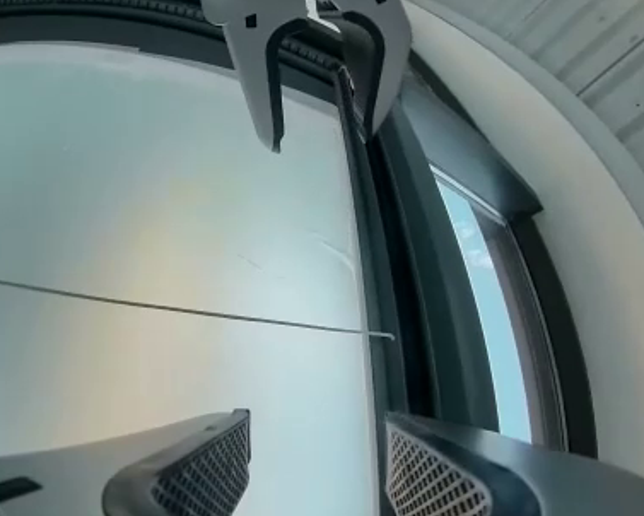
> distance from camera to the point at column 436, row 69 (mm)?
1241
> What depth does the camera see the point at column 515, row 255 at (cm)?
67.1
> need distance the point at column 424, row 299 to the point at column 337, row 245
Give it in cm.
13.3
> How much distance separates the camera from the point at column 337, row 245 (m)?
0.285
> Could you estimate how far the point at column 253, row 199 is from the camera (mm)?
256
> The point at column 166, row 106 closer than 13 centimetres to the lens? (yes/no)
no
